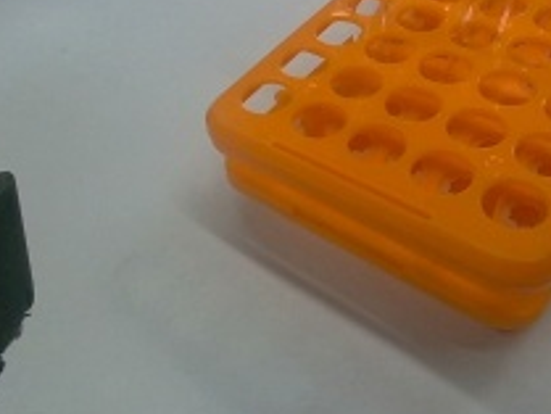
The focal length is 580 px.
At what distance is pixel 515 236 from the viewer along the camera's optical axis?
0.15m

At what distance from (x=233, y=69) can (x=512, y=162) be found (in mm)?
166

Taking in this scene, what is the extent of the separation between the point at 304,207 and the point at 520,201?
68 millimetres

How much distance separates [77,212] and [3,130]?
0.08 m

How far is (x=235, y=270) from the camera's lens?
21.6 cm

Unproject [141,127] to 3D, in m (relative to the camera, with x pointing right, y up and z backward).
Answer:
(-0.065, 0.038, -0.275)

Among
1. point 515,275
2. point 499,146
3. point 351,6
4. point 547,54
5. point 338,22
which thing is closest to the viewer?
point 515,275

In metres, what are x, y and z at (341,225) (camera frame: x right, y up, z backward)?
(0.022, -0.006, -0.189)

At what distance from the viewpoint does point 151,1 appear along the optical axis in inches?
13.71

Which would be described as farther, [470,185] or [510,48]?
[510,48]

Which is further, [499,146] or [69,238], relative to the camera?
[69,238]

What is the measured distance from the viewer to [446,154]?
174mm

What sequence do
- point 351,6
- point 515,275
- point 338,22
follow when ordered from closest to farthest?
point 515,275, point 351,6, point 338,22

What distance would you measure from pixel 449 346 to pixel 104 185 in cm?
15.7

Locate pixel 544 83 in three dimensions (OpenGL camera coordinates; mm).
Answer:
(89, 41, -189)

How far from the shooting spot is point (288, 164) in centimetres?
18.3

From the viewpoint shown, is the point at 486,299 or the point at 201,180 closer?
the point at 486,299

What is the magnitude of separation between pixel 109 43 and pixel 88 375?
0.661 feet

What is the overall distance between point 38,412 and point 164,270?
0.06m

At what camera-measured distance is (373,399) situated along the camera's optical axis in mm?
178

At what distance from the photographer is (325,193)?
179 mm

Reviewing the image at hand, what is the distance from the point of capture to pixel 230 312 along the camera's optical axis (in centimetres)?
20.4

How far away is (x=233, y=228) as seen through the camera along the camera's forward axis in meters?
0.23
